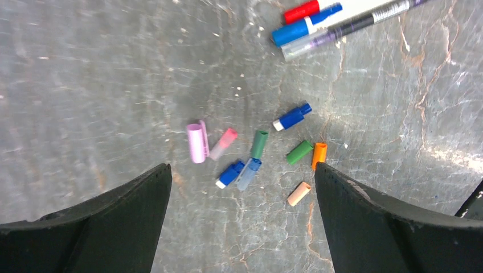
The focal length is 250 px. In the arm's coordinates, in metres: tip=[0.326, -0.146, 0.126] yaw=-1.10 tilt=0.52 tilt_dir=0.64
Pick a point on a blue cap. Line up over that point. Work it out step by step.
Blue cap: pixel (230, 173)
Going straight down, the gripper lands at: (254, 113)
Offset right in the picture ≈ -0.026 m
Offset up in the picture ≈ -0.069 m
Picture right, in the arm's axes = (cos(yaw), sin(yaw)) = (cos(-1.10), sin(-1.10)) = (0.454, -0.891)
Picture up, in the arm's axes = (-sin(yaw), cos(yaw)) = (0.891, 0.454)
Move = offset right × picture right + offset up × picture up = -0.026 × (0.454, -0.891) + (-0.069) × (0.891, 0.454) = (-0.073, -0.008) m
Goal = tip + move = (0.326, -0.146) + (-0.073, -0.008) = (0.253, -0.154) m
Distance to move = √((-0.073)² + (-0.008)²) = 0.073 m
Lined up already (within 0.02 m)? 0.073 ≥ 0.02, so no
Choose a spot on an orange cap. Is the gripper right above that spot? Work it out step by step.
Orange cap: pixel (320, 146)
Going straight down, the gripper lands at: (254, 113)
Offset right in the picture ≈ 0.073 m
Offset up in the picture ≈ -0.035 m
Picture right, in the arm's axes = (cos(yaw), sin(yaw)) = (cos(-1.10), sin(-1.10)) = (0.454, -0.891)
Picture up, in the arm's axes = (-sin(yaw), cos(yaw)) = (0.891, 0.454)
Move = offset right × picture right + offset up × picture up = 0.073 × (0.454, -0.891) + (-0.035) × (0.891, 0.454) = (0.002, -0.081) m
Goal = tip + move = (0.326, -0.146) + (0.002, -0.081) = (0.328, -0.227) m
Distance to move = √(0.002² + (-0.081)²) = 0.081 m
Lined up (within 0.02 m)? 0.081 ≥ 0.02, so no
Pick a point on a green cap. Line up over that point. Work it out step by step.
Green cap: pixel (262, 135)
Going straight down, the gripper lands at: (254, 113)
Offset right in the picture ≈ 0.010 m
Offset up in the picture ≈ -0.021 m
Picture right, in the arm's axes = (cos(yaw), sin(yaw)) = (cos(-1.10), sin(-1.10)) = (0.454, -0.891)
Picture up, in the arm's axes = (-sin(yaw), cos(yaw)) = (0.891, 0.454)
Move = offset right × picture right + offset up × picture up = 0.010 × (0.454, -0.891) + (-0.021) × (0.891, 0.454) = (-0.014, -0.018) m
Goal = tip + move = (0.326, -0.146) + (-0.014, -0.018) = (0.312, -0.164) m
Distance to move = √((-0.014)² + (-0.018)²) = 0.023 m
Lined up already (within 0.02 m)? 0.023 ≥ 0.02, so no
